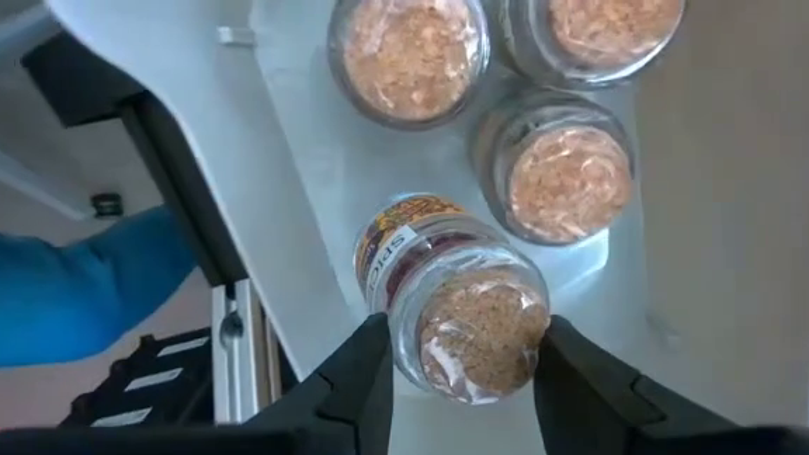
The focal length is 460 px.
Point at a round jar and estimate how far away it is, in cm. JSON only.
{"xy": [409, 44], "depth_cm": 10.9}
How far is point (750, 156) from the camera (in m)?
0.112
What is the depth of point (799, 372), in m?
0.113
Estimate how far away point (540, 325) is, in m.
0.095
